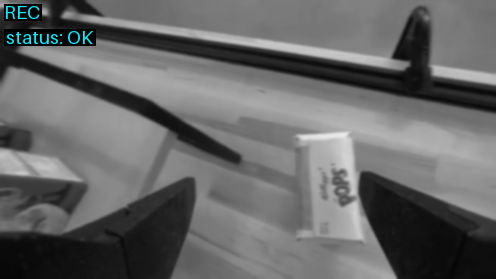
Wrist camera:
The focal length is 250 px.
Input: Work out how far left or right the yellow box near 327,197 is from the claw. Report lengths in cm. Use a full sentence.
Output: In the left-right direction, the yellow box near 327,197 is displaced from the claw by 3.8 centimeters right.
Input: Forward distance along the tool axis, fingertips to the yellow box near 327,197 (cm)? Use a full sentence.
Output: Ignoring sideways offset, the yellow box near 327,197 is ahead of the fingertips along the gripper's pointing direction by 4.2 centimeters.
